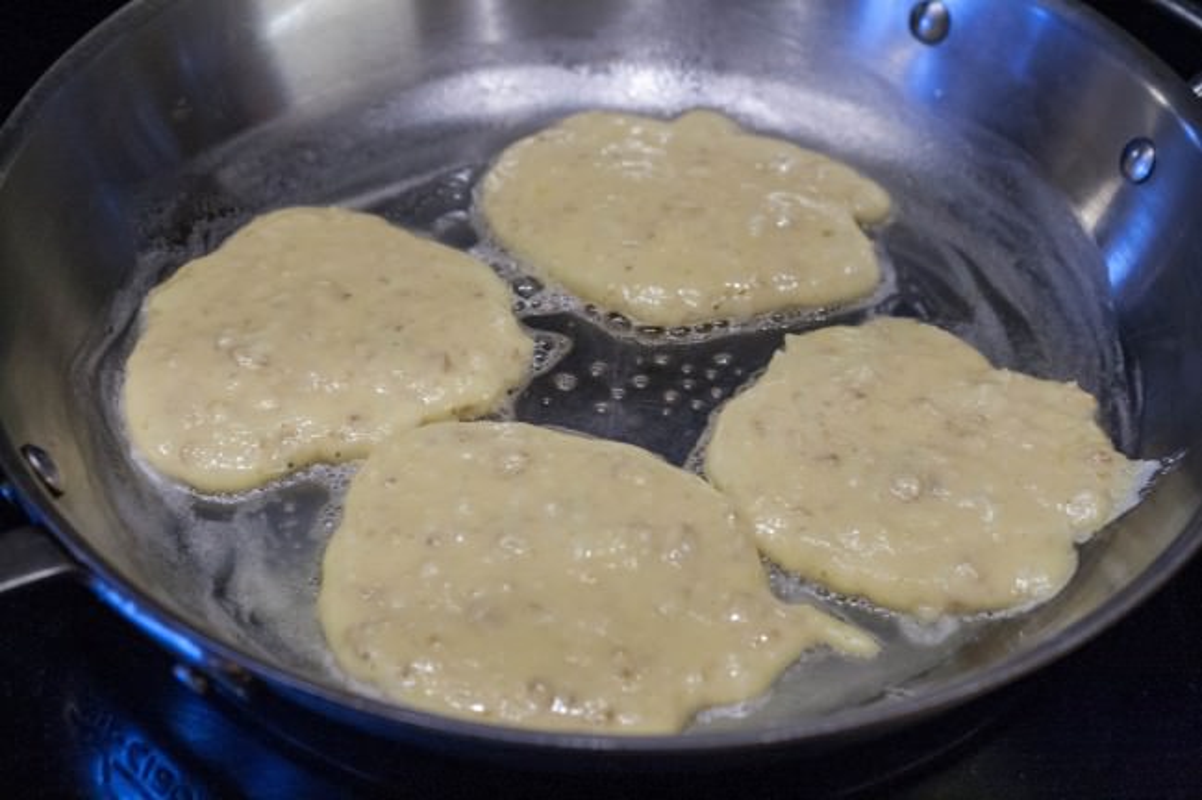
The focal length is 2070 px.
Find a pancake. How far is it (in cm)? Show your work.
Location: (552, 584)
Endpoints: (330, 545), (875, 645)
Apparent span = √((875 − 330)² + (645 − 545)²) = 554 px
Physical span ≈ 13.0 cm
Depth = focal length × physical span / apparent span = 2070 × 13.0 / 554 = 48.6 cm
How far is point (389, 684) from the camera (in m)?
0.466
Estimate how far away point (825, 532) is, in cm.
50.8
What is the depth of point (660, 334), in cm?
57.0
